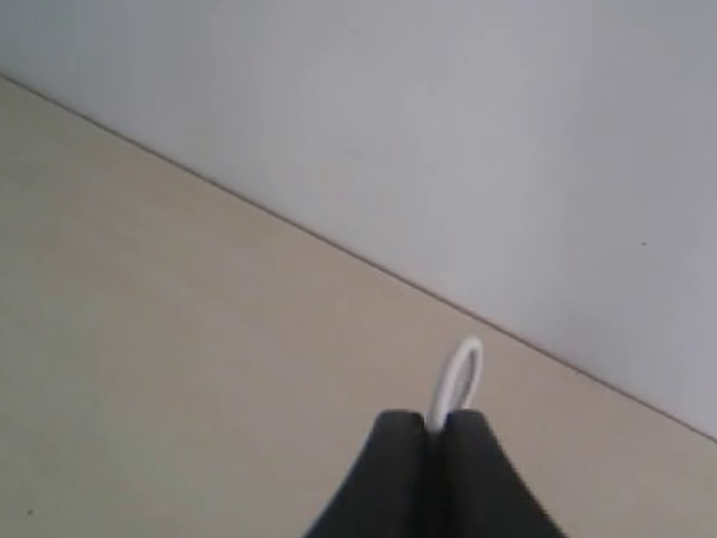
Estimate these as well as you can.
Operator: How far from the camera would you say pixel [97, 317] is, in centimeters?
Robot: 73.5
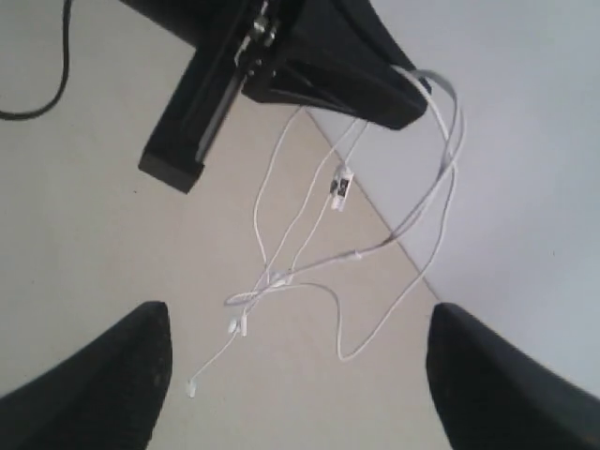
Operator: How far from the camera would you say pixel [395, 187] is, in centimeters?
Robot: 64.4
